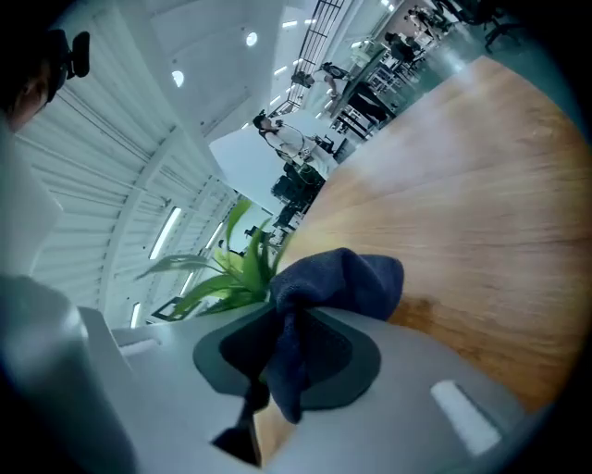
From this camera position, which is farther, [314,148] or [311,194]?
[311,194]

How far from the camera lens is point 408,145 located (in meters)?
0.263

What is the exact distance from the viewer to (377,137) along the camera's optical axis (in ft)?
1.574

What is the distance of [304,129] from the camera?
4.363 metres

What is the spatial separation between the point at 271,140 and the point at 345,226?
72.04 inches

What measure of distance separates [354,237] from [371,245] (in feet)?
0.207

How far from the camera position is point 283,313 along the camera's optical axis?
0.085 metres

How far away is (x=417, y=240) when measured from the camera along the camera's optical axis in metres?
0.149

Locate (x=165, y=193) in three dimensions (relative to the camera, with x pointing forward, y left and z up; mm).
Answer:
(2095, 2478, 760)

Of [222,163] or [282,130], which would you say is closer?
[282,130]

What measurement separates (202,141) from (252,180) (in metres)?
1.658

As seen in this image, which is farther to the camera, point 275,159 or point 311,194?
point 275,159

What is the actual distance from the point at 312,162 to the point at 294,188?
158.5 centimetres

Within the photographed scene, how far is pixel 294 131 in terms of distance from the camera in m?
1.679

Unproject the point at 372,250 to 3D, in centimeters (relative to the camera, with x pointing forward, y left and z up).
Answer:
(21.9, -13.5, -3.1)

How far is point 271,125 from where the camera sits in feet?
5.410

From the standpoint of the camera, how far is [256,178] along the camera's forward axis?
3526 millimetres

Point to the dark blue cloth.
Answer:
[338, 278]
